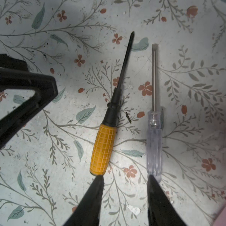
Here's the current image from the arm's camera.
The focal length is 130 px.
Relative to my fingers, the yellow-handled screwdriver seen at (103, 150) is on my left.
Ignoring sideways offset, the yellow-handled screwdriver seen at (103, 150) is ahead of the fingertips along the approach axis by 4.5 cm.
